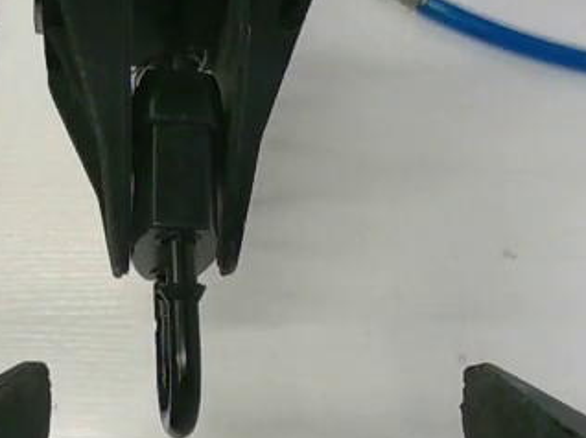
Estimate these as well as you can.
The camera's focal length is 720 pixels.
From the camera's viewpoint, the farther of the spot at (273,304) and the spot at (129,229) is the spot at (273,304).
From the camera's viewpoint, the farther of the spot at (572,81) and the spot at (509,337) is the spot at (572,81).
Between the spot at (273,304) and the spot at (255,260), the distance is 2.4 cm.
